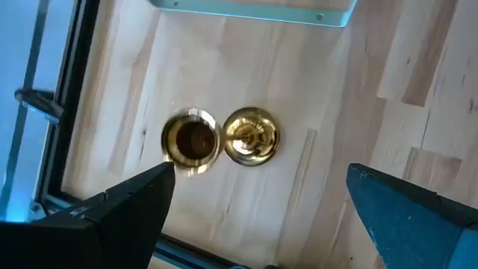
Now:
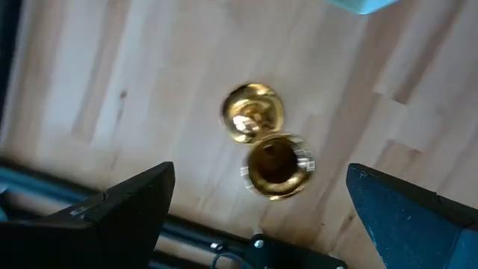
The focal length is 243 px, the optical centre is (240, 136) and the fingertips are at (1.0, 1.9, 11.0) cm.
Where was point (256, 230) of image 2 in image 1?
[272, 262]
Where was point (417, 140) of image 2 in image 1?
[452, 146]
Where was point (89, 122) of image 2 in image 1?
[120, 160]
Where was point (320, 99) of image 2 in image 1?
[316, 113]
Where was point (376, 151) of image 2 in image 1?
[401, 162]
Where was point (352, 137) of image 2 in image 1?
[363, 148]
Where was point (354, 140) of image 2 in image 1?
[366, 151]
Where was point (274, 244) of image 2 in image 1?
out of view
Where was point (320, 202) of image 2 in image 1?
[340, 228]
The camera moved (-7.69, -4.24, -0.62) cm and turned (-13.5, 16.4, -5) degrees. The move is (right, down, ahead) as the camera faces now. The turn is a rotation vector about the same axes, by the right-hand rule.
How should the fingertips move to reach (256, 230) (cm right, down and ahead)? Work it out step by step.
Match in image 1: (272, 262)
Lens distortion: small
Without the rotation = (272, 262) rotated by (13.5, -16.4, 5) degrees = (194, 196)
Shift in x = 194 - 256 = -62 px
Pixels from centre = 194 - 240 = -46 px
Depth = (focal length * move right - pixels from centre * move ahead) / shift = (243 * (-7.69) - (-46) * (-0.62)) / (-62) = (-1868.67 - 28.52) / (-62) = -1897.19 / (-62) = 30.6 cm
Right of the camera = (x - centre x) * depth / focal length = (256 - 240) * 30.6 / 243 = 2.0 cm
Down from the camera = (y - centre y) * depth / focal length = (230 - 136) * 30.6 / 243 = 11.8 cm
Offset = (right, down, depth) - fingertips = (2.0, 11.8, 30.6) - (1.0, 1.9, 11.0) = (1.0, 9.9, 19.6) cm
Between the fingers? no
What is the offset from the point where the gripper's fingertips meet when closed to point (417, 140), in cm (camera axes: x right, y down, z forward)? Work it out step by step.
Match in image 1: (452, 146)
Lens distortion: small
Without the rotation = (452, 146) rotated by (13.5, -16.4, 5) degrees = (354, 104)
Shift in x = 354 - 417 = -63 px
Pixels from centre = 354 - 240 = 114 px
Depth = (focal length * move right - pixels from centre * move ahead) / shift = (243 * (-7.69) - 114 * (-0.62)) / (-63) = (-1868.67 - (-70.68)) / (-63) = -1797.99 / (-63) = 28.5 cm
Right of the camera ≈ 21.0 cm
Down from the camera ≈ 0.4 cm
Offset = (right, down, depth) - fingertips = (21.0, 0.4, 28.5) - (1.0, 1.9, 11.0) = (20.0, -1.5, 17.5) cm
Between the fingers? no
